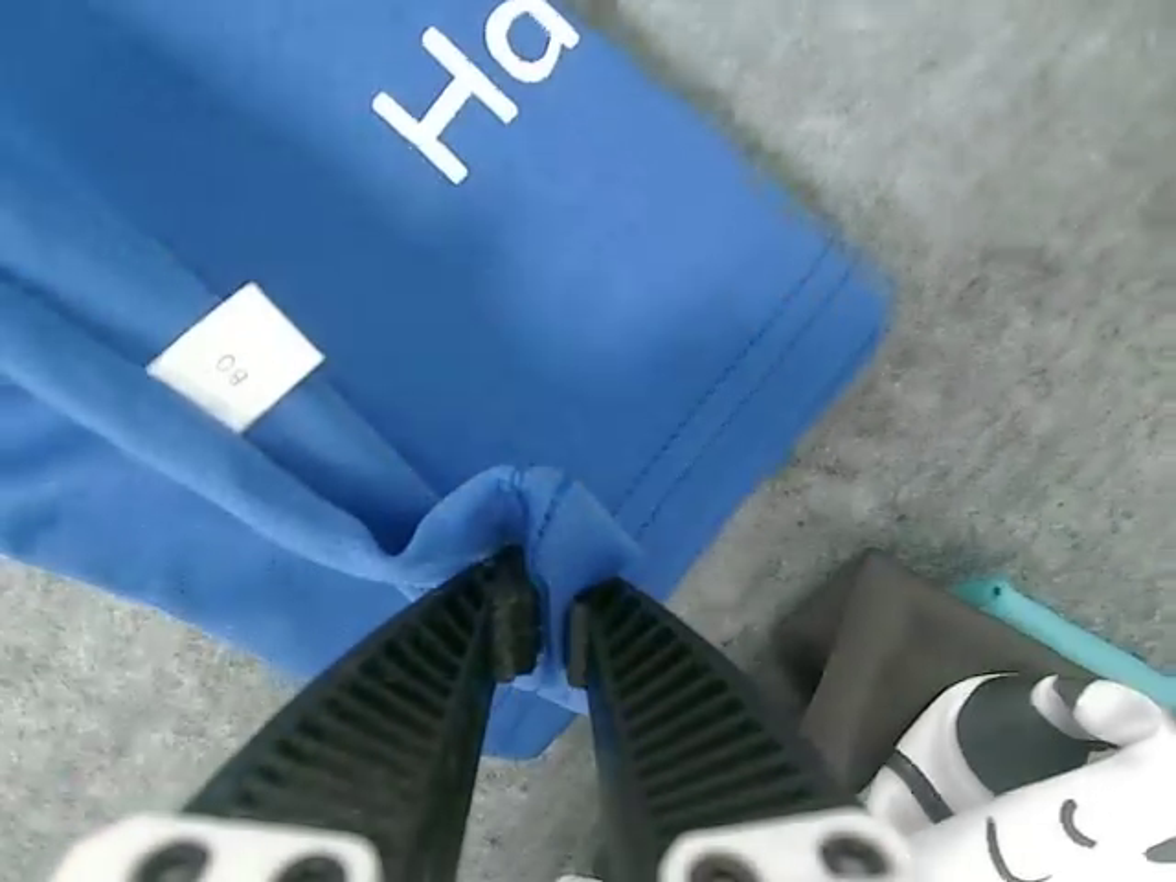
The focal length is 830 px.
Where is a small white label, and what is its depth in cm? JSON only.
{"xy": [237, 357], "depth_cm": 15.9}
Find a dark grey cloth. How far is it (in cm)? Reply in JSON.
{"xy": [882, 633], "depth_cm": 17.8}
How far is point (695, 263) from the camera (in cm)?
16.8
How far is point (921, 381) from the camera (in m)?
0.187
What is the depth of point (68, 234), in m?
0.152
